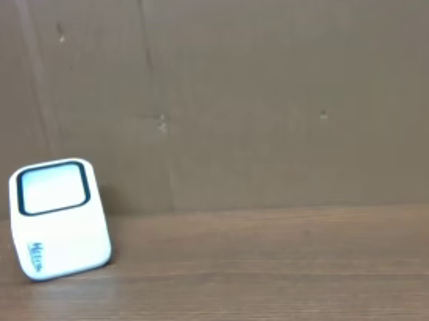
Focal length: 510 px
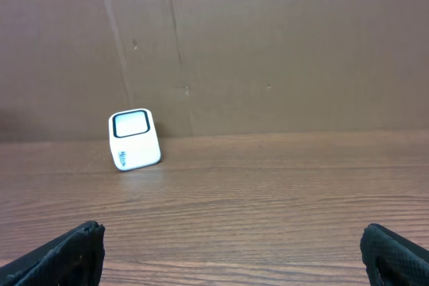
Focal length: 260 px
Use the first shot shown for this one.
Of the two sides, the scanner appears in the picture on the left.
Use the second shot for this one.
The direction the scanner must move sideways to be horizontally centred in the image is right.
